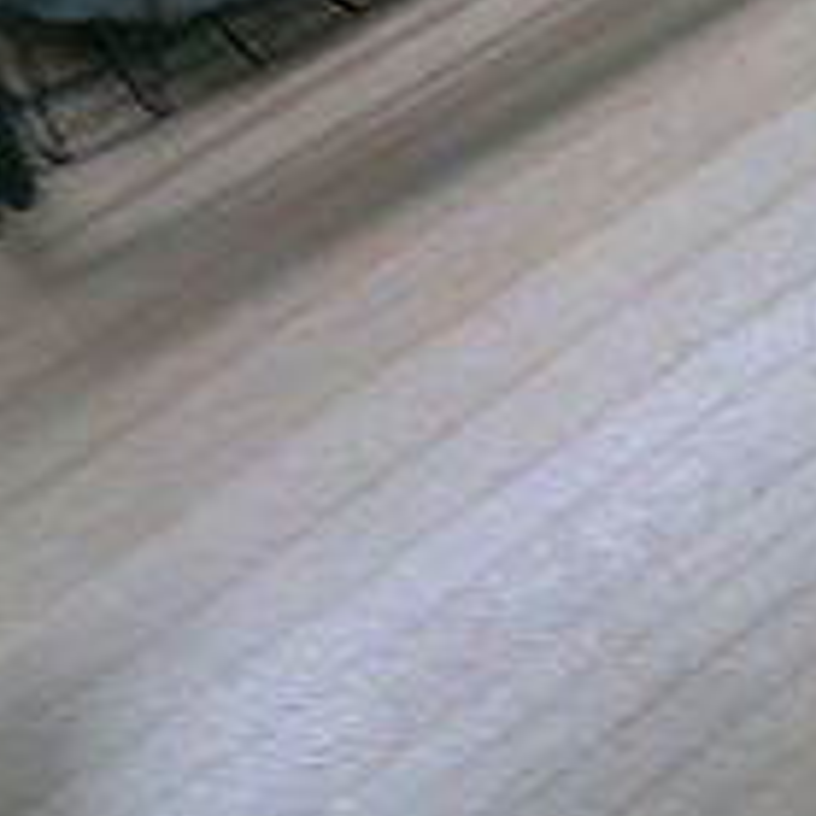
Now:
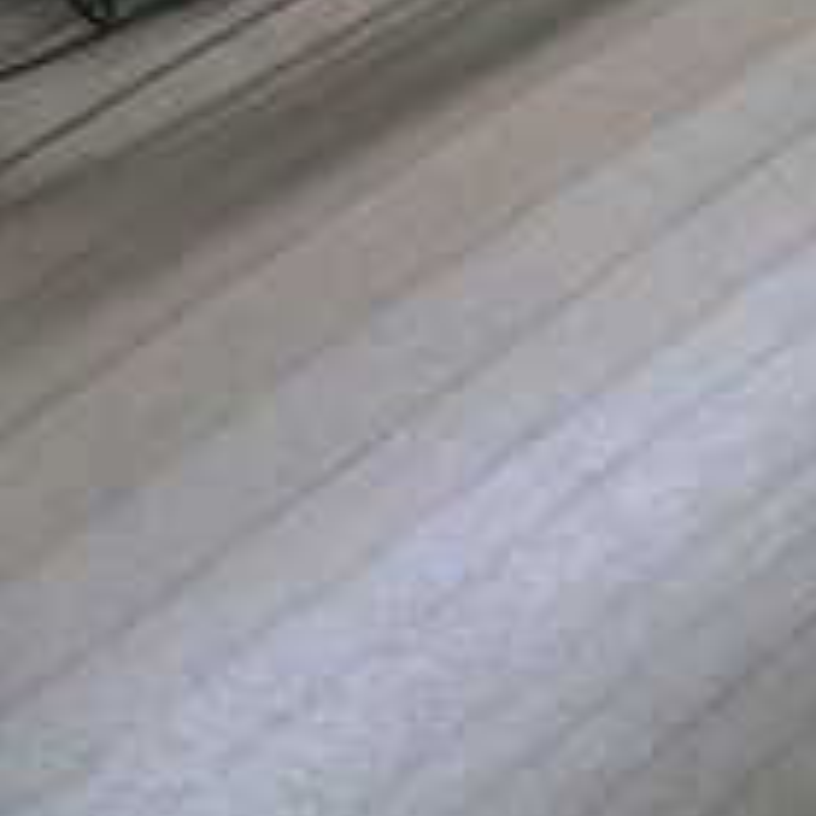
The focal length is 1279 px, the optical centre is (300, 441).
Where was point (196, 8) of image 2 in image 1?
[239, 93]
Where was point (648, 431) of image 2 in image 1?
[608, 474]
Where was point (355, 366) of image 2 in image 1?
[364, 413]
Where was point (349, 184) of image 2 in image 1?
[365, 252]
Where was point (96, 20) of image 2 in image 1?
[153, 107]
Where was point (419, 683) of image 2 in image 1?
[406, 681]
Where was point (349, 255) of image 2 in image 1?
[363, 315]
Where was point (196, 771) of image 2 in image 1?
[223, 748]
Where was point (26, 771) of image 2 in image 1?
[87, 743]
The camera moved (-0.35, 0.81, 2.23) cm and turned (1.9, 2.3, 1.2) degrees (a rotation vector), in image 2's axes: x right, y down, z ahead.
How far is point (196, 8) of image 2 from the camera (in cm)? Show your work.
Match in image 1: (239, 93)
Lens distortion: small
Without the rotation = (239, 93) rotated by (-1.9, -2.3, -1.2) degrees = (181, 139)
Disparity in y = 139 − 8 = 131 px
Pixels from centre = 139 − 441 = -302 px
Depth = (focal length × move down − pixels from centre × move ahead) ÷ disparity = (1279 × 0.81 − (-302) × 2.23) ÷ 131 = (1035.99 − (-673.46)) ÷ 131 = 1709.45 ÷ 131 = 13.0 cm
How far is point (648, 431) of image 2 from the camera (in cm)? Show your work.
Match in image 1: (608, 474)
Lens distortion: small
Without the rotation = (608, 474) rotated by (-1.9, -2.3, -1.2) degrees = (556, 510)
Disparity in x = 556 − 648 = -92 px
Pixels from centre = 556 − 300 = 256 px
Depth = (focal length × move right − pixels from centre × move ahead) ÷ disparity = (1279 × (-0.35) − 256 × 2.23) ÷ (-92) = (-447.65 − 570.88) ÷ (-92) = -1018.53 ÷ (-92) = 11.1 cm
